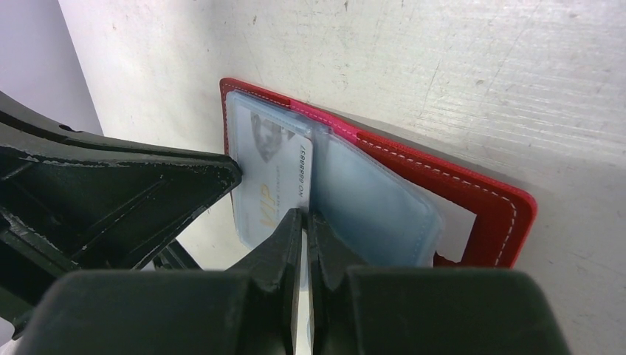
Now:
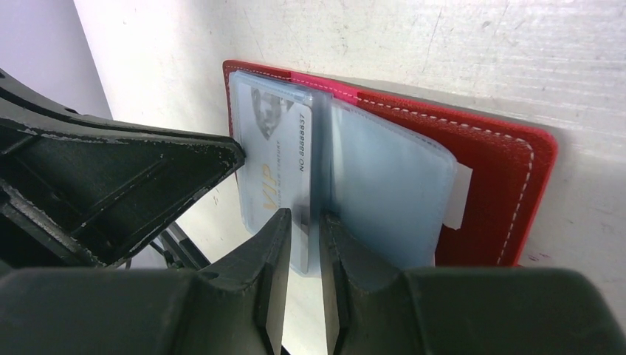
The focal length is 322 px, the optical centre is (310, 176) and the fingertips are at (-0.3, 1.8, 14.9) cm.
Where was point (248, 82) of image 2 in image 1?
[247, 106]
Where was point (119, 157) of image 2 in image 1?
[120, 180]
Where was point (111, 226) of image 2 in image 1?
[110, 247]
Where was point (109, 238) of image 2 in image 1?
[108, 258]
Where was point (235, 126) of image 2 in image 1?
[232, 144]
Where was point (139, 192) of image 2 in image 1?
[139, 213]
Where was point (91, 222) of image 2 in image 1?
[91, 244]
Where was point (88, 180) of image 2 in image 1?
[88, 203]
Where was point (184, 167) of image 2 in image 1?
[184, 187]
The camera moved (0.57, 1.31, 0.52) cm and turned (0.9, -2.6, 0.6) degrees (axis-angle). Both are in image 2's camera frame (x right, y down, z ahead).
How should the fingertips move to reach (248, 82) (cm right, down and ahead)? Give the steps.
Same point in image 1: (247, 106)
Lens distortion: small
With the camera's turn undone = (247, 106) rotated by (-0.9, 2.6, -0.6) degrees = (262, 112)
Disparity in y = 112 - 82 = 30 px
Pixels from centre = 112 - 176 = -64 px
Depth = (focal length * move down - pixels from centre * move ahead) / disparity = (322 * 1.31 - (-64) * 0.52) / 30 = (421.82 - (-33.28)) / 30 = 455.1 / 30 = 15.2 cm
Right of the camera = (x - centre x) * depth / focal length = (248 - 310) * 15.2 / 322 = -2.9 cm
Down from the camera = (y - centre y) * depth / focal length = (82 - 176) * 15.2 / 322 = -4.4 cm
From the fingertips = (right, down, depth) - fingertips = (-2.9, -4.4, 15.2) - (-0.3, 1.8, 14.9) = (-2.6, -6.2, 0.3) cm
Between the fingers? no
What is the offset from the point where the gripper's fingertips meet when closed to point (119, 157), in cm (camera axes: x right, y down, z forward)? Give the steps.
Same point in image 1: (120, 180)
Lens distortion: small
With the camera's turn undone = (120, 180) rotated by (-0.9, 2.6, -0.6) degrees = (139, 187)
Disparity in y = 187 - 157 = 30 px
Pixels from centre = 187 - 176 = 11 px
Depth = (focal length * move down - pixels from centre * move ahead) / disparity = (322 * 1.31 - 11 * 0.52) / 30 = (421.82 - 5.72) / 30 = 416.1 / 30 = 13.9 cm
Right of the camera = (x - centre x) * depth / focal length = (119 - 310) * 13.9 / 322 = -8.2 cm
Down from the camera = (y - centre y) * depth / focal length = (157 - 176) * 13.9 / 322 = -0.8 cm
From the fingertips = (right, down, depth) - fingertips = (-8.2, -0.8, 13.9) - (-0.3, 1.8, 14.9) = (-7.9, -2.6, -1.0) cm
Between the fingers? no
